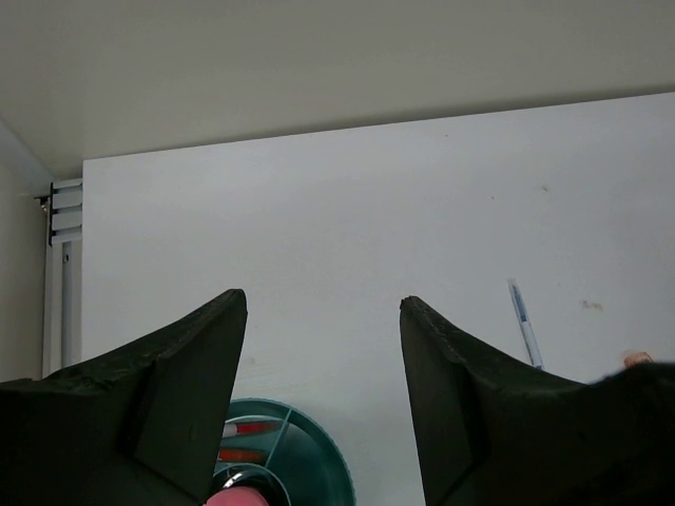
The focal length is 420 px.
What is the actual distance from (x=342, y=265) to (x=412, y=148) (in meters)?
0.206

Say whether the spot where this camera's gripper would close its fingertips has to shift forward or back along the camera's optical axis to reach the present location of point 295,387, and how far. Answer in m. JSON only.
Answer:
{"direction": "forward", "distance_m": 0.248}

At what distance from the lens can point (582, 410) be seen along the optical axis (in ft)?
0.142

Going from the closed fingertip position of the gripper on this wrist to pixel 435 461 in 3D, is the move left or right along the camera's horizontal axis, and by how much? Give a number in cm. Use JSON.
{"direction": "right", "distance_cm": 2.9}

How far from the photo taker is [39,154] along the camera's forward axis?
0.472 metres

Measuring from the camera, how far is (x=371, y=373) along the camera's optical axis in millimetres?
412

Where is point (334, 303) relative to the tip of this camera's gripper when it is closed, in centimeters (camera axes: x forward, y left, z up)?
(29.3, -0.3, -3.3)

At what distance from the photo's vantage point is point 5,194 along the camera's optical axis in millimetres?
439

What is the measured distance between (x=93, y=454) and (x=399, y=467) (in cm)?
36.5

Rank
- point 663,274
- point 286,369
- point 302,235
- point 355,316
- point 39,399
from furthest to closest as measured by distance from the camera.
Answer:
1. point 663,274
2. point 302,235
3. point 355,316
4. point 286,369
5. point 39,399

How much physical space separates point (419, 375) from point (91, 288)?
0.413 m

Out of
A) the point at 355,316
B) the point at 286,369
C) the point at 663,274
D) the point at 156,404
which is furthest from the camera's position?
the point at 663,274

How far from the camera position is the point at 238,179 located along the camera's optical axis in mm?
503

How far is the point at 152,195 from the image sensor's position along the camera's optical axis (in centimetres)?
48.0

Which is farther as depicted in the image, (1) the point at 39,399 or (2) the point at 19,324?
(2) the point at 19,324

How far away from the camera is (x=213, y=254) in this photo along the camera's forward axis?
1.488 ft

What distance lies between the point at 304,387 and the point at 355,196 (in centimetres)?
23.6

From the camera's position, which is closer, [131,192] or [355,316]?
[355,316]

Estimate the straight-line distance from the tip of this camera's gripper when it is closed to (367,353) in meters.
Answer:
0.286

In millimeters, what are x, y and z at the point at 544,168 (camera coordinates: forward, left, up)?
(571, -288, 123)

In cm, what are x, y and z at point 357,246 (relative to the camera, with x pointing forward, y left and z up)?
(47.8, -2.2, 1.2)

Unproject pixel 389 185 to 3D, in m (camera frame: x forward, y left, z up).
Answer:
(0.525, -0.066, 0.091)

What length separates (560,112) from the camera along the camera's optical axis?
0.629 meters

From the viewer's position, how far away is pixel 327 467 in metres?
0.302

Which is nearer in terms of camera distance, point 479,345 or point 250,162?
point 479,345

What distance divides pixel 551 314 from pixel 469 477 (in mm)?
449

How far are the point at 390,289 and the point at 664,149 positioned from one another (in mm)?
504
